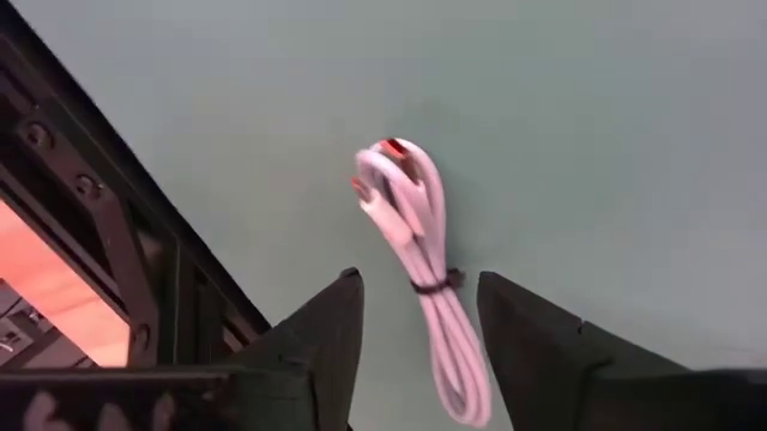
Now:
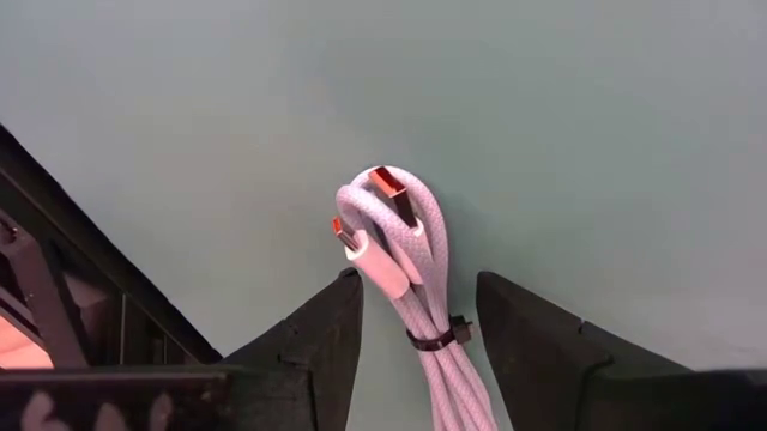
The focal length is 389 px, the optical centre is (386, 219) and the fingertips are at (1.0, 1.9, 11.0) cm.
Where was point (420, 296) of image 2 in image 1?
[422, 247]
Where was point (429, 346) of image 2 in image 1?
[427, 290]
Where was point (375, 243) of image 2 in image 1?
[385, 201]
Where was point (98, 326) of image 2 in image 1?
[160, 269]
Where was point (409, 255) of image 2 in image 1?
[412, 206]
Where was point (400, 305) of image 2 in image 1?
[404, 253]
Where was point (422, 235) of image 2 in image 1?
[423, 192]
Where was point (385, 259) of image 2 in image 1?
[392, 213]
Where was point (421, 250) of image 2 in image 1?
[422, 203]
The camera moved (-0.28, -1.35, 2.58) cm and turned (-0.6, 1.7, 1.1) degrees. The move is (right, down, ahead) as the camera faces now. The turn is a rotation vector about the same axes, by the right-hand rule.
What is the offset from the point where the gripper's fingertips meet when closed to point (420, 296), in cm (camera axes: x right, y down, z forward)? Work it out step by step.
In image 1: (422, 247)
Lens distortion: small
Without the rotation = (422, 247) rotated by (0.6, -1.7, -1.1) degrees = (411, 242)
Disparity in y = 242 - 296 = -54 px
Pixels from centre = 242 - 219 = 23 px
Depth = (focal length * move down - pixels from centre * move ahead) / disparity = (389 * (-1.35) - 23 * 2.58) / (-54) = (-525.15 - 59.34) / (-54) = -584.49 / (-54) = 10.8 cm
Right of the camera = (x - centre x) * depth / focal length = (420 - 386) * 10.8 / 389 = 0.9 cm
Down from the camera = (y - centre y) * depth / focal length = (296 - 219) * 10.8 / 389 = 2.1 cm
From the fingertips = (right, down, depth) - fingertips = (0.9, 2.1, 10.8) - (1.0, 1.9, 11.0) = (-0.1, 0.2, -0.2) cm
Between the fingers? yes
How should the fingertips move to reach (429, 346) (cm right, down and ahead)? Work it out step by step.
In image 1: (427, 290)
Lens distortion: small
Without the rotation = (427, 290) rotated by (0.6, -1.7, -1.1) degrees = (417, 285)
Disparity in y = 285 - 346 = -61 px
Pixels from centre = 285 - 219 = 66 px
Depth = (focal length * move down - pixels from centre * move ahead) / disparity = (389 * (-1.35) - 66 * 2.58) / (-61) = (-525.15 - 170.28) / (-61) = -695.43 / (-61) = 11.4 cm
Right of the camera = (x - centre x) * depth / focal length = (429 - 386) * 11.4 / 389 = 1.3 cm
Down from the camera = (y - centre y) * depth / focal length = (346 - 219) * 11.4 / 389 = 3.7 cm
From the fingertips = (right, down, depth) - fingertips = (1.3, 3.7, 11.4) - (1.0, 1.9, 11.0) = (0.3, 1.8, 0.4) cm
Between the fingers? no
